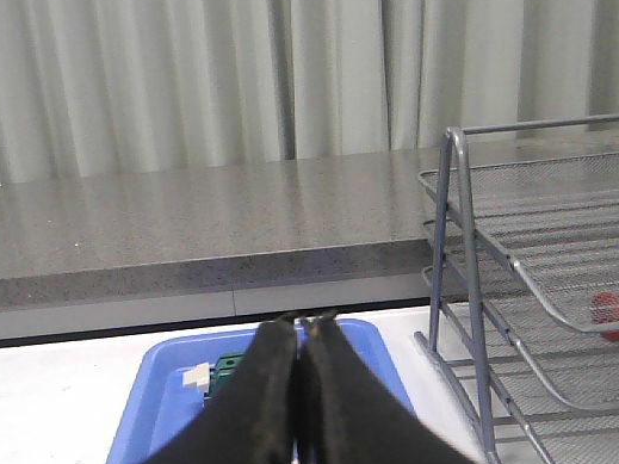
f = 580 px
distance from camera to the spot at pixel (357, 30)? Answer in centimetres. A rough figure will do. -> Estimated at 118 cm.
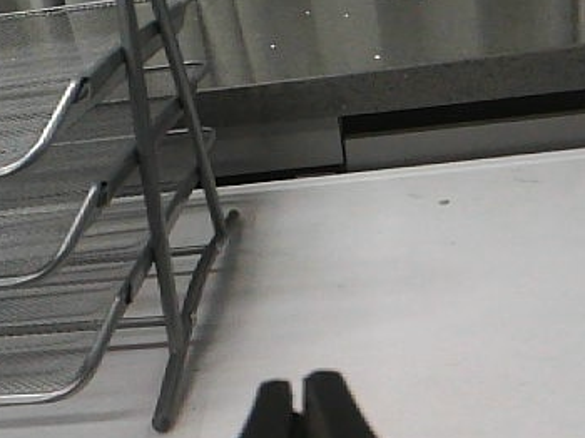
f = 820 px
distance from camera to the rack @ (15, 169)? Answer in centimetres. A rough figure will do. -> Estimated at 38 cm.
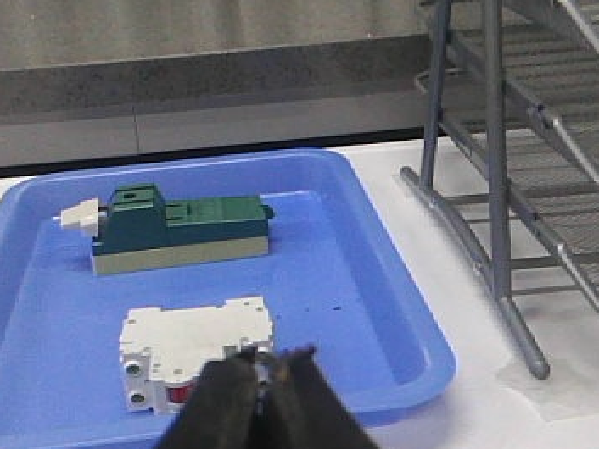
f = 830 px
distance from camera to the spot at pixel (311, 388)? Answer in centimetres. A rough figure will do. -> Estimated at 10 cm.
